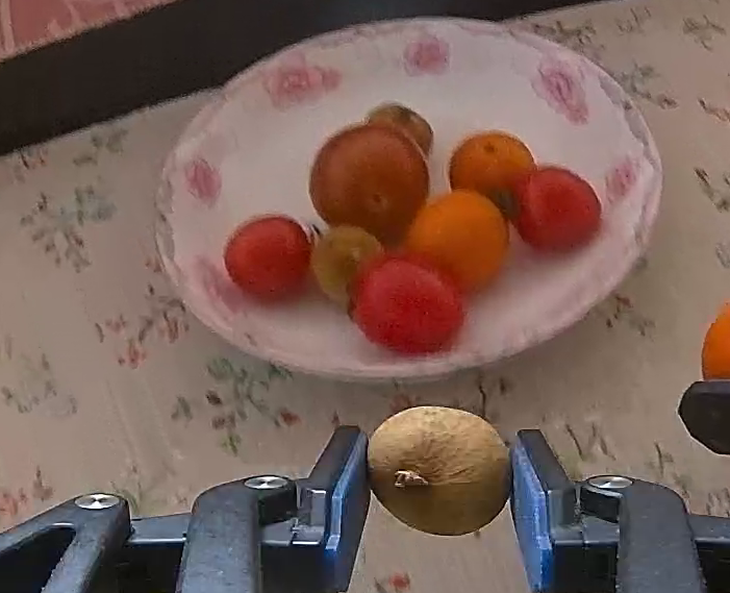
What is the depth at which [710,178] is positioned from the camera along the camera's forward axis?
28.9cm

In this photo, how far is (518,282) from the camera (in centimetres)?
25.8

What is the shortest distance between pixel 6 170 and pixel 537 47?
0.255m

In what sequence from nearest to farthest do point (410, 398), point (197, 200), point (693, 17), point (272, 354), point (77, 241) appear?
point (272, 354) → point (410, 398) → point (197, 200) → point (77, 241) → point (693, 17)

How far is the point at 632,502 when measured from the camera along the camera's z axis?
0.101 metres

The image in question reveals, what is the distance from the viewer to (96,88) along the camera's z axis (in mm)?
352

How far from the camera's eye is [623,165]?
0.871ft

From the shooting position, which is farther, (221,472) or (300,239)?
(300,239)

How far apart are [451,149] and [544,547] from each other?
225mm

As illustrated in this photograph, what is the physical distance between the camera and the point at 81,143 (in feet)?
1.167

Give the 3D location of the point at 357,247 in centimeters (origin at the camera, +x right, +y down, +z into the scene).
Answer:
(-0.2, -1.6, 25.1)

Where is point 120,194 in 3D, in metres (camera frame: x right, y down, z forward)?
(-0.108, -0.044, 0.329)

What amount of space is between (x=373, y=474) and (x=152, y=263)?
18.5 centimetres

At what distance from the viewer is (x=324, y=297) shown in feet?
0.859

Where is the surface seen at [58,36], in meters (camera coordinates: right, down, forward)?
(-0.143, -0.116, 0.325)

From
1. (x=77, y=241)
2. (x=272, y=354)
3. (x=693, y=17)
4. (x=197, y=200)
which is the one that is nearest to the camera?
(x=272, y=354)

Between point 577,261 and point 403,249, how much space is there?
5.9 cm

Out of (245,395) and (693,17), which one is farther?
(693,17)

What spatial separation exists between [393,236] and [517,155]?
0.053m

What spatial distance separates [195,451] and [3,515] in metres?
0.072

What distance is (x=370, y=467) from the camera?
0.469 ft

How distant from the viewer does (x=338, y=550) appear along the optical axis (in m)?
0.106
